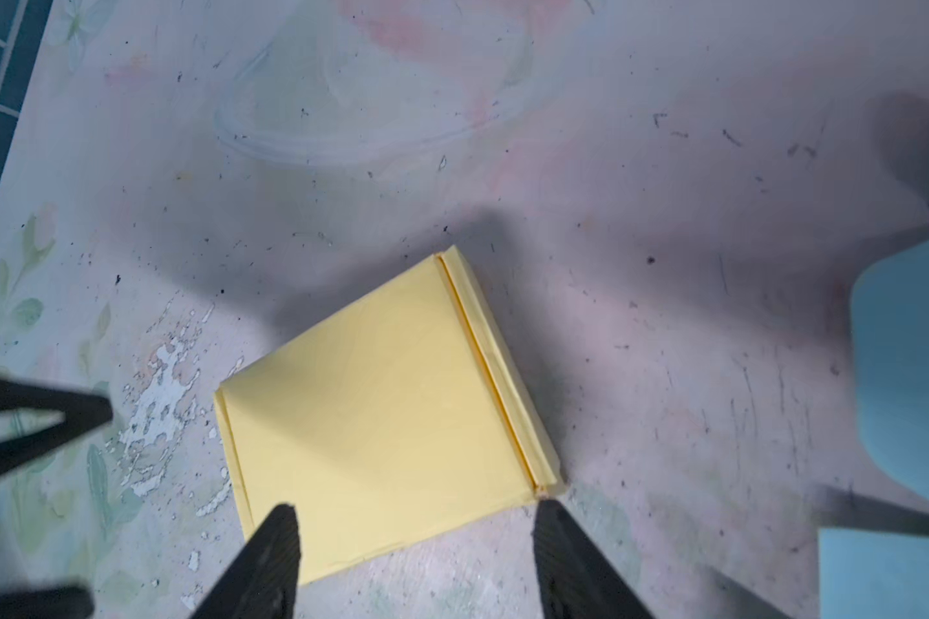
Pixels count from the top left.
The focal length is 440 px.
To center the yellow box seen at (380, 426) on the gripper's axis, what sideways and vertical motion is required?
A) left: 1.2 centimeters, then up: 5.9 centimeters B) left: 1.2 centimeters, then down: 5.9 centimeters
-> B
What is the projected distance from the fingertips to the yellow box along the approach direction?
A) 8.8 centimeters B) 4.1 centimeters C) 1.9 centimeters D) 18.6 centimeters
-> A
